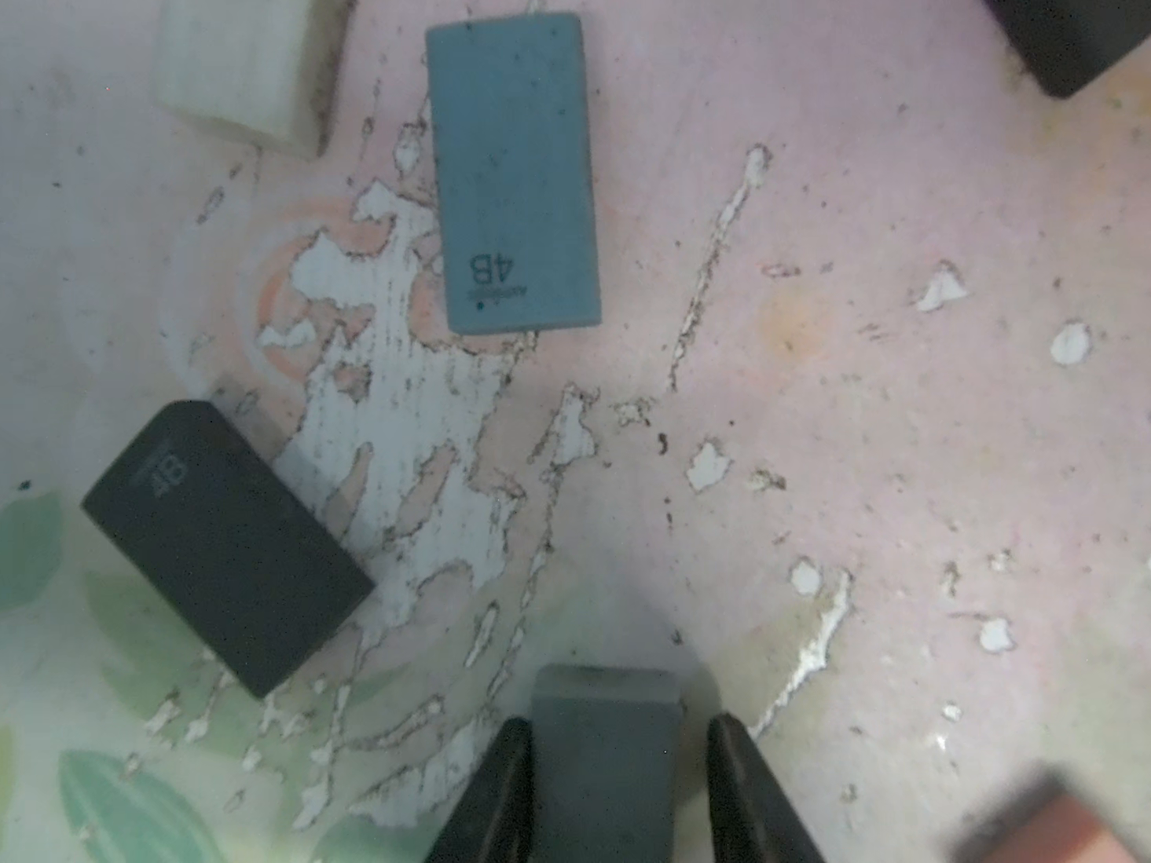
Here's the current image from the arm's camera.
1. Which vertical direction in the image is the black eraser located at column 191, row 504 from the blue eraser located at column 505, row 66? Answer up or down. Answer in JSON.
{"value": "down"}
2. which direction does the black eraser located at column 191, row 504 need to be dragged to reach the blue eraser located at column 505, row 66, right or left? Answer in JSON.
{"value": "right"}
